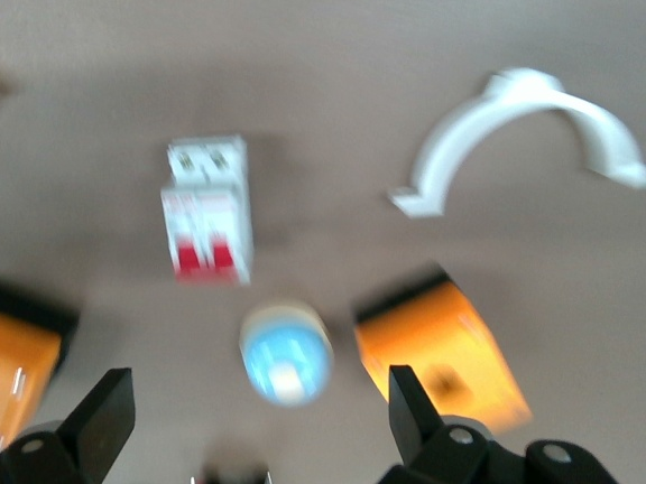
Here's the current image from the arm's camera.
The circuit breaker at (205, 203) left of the gripper? yes
how far in front of the tool tip is the circuit breaker at (205, 203), along the approach
I need it in cm. 6.2
